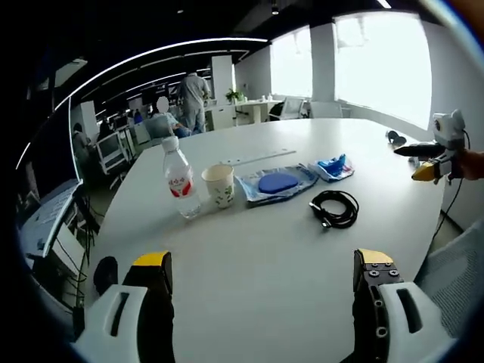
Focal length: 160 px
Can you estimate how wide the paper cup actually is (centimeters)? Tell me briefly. About 5.6 cm, judging by the image.
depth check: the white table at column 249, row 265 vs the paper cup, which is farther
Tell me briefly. The paper cup lies farther out.
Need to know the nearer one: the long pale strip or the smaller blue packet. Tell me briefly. The smaller blue packet is in front.
